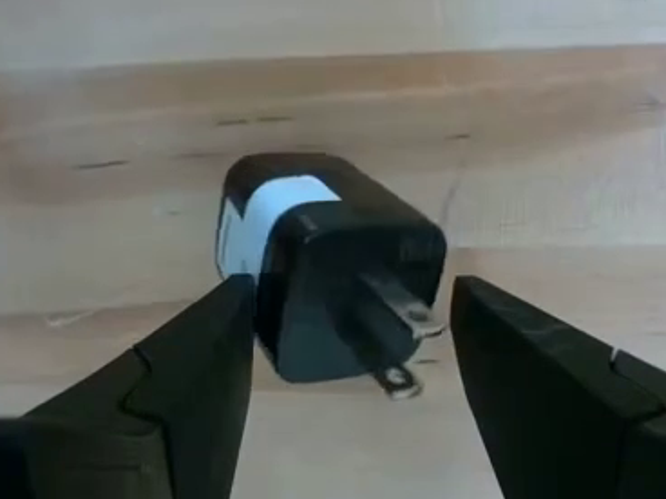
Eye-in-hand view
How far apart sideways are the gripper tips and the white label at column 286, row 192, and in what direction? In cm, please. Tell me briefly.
About 1.3 cm to the left.
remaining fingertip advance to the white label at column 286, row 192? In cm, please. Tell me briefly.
Around 1.2 cm forward.
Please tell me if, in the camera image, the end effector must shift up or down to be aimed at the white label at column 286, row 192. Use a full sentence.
Go up to aim at the white label at column 286, row 192.
